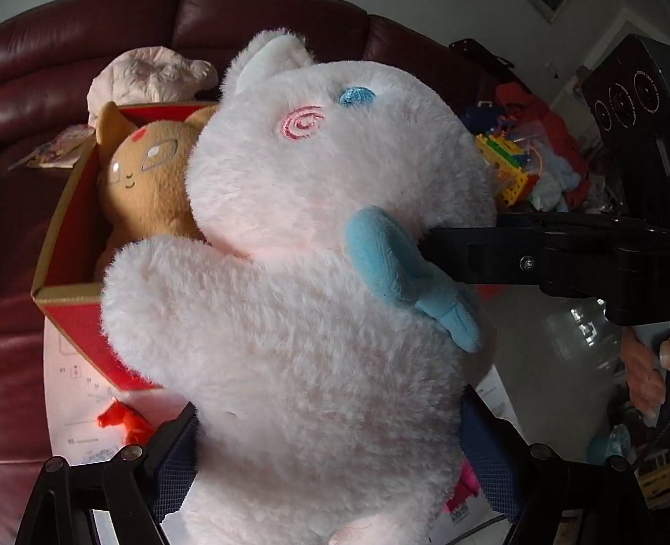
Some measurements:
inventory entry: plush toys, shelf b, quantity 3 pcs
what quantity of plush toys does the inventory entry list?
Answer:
the entry lists 3 pcs.
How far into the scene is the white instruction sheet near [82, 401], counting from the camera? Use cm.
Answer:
approximately 26.7 centimeters
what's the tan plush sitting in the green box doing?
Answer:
the box is red, not green; the plush is just sitting in it
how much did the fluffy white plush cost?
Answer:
can't tell from the photo
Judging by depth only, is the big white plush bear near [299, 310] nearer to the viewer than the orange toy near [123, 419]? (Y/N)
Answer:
Y
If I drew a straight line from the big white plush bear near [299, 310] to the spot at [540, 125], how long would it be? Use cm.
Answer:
approximately 175.1 centimeters
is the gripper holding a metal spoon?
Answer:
no, there's no spoon in the gripper.
